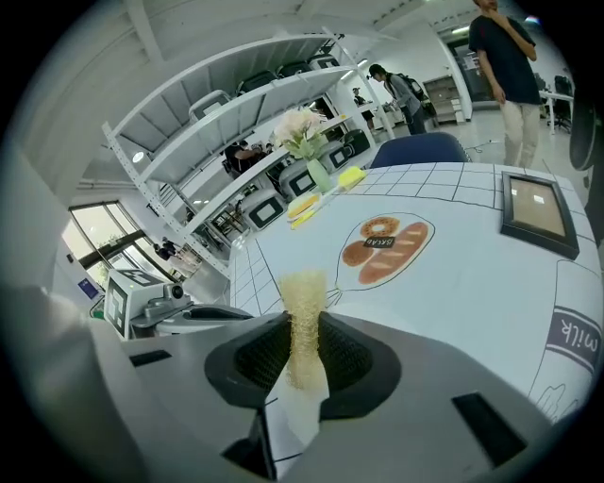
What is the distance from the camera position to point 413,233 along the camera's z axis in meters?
0.177

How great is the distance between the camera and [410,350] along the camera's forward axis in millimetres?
47

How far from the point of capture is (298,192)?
3.669 ft

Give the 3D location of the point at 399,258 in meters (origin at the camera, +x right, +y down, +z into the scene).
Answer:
(0.125, 0.021, 0.166)

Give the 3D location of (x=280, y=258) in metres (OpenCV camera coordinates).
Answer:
(-0.060, 0.037, 0.352)

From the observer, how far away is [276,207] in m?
1.019

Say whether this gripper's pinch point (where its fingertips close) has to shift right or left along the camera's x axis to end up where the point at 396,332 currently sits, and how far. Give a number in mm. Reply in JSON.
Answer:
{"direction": "right", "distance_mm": 59}

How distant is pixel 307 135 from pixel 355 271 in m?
0.395

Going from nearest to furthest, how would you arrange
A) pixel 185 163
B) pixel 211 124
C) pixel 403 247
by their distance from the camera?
pixel 403 247 → pixel 211 124 → pixel 185 163

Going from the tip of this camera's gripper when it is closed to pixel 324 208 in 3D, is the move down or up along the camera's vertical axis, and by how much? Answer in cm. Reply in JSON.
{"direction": "up", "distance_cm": 15.4}

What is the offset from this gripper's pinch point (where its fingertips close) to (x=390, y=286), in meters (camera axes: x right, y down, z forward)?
(0.108, -0.002, 0.043)

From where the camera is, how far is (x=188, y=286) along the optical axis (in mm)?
3302

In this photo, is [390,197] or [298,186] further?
[298,186]

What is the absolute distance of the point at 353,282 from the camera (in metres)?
0.185

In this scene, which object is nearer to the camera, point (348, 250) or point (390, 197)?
point (348, 250)

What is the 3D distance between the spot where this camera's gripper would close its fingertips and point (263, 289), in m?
0.210

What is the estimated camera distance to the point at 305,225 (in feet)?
1.312

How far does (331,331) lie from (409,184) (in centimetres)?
33.4

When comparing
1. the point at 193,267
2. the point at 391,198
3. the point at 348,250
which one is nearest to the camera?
the point at 348,250

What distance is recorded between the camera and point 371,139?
1466 millimetres

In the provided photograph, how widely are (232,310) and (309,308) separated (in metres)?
0.114

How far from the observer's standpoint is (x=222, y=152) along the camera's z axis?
3.572 feet

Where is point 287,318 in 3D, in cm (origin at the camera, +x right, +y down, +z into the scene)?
(-1.3, 5.5, 9.6)

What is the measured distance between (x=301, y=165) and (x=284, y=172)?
0.147 m

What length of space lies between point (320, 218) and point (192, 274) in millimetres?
4783

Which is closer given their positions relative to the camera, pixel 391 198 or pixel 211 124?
pixel 391 198

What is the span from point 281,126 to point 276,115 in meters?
1.288
